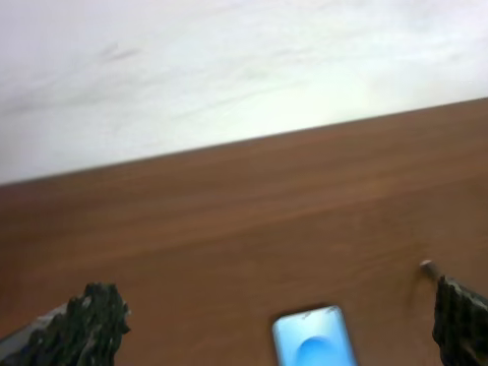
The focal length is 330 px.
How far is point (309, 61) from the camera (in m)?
0.43
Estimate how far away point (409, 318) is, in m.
0.37
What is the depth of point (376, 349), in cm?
35.3
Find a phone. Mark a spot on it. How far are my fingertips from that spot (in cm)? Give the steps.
Where the fingertips would meet: pixel (278, 300), depth: about 9.5 cm
Phone: pixel (311, 336), depth: about 35.3 cm
Ahead = object depth - fingertip depth = 35.3 - 9.5 = 25.8 cm
Right of the fingertips: about 3.3 cm
Down from the fingertips: about 13.0 cm
Distance = sqrt(ahead^2 + right^2 + down^2) = sqrt(25.8^2 + 3.3^2 + 13.0^2) = 29.1 cm
